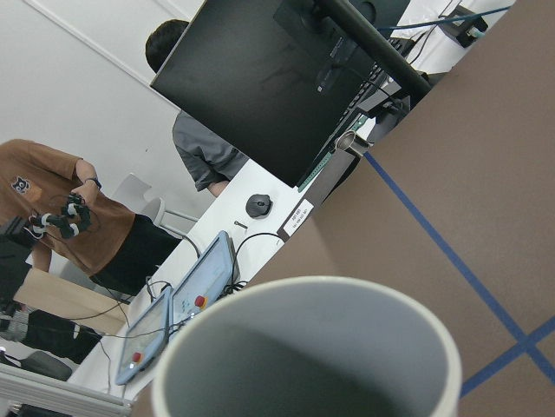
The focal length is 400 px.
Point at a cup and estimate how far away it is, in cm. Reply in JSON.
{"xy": [303, 347], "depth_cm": 16.3}
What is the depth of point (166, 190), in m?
2.79
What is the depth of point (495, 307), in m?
0.40
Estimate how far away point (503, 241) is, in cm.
42.6
